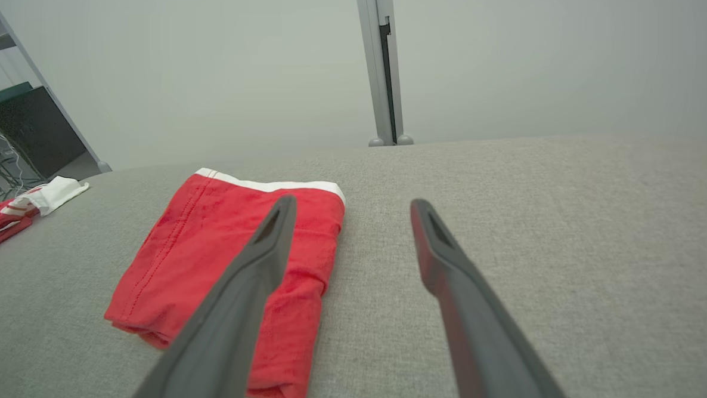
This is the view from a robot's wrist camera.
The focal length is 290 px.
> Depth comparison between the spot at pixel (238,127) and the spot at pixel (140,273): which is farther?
the spot at pixel (238,127)
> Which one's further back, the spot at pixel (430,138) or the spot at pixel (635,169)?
the spot at pixel (430,138)
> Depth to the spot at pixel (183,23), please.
63.8 cm
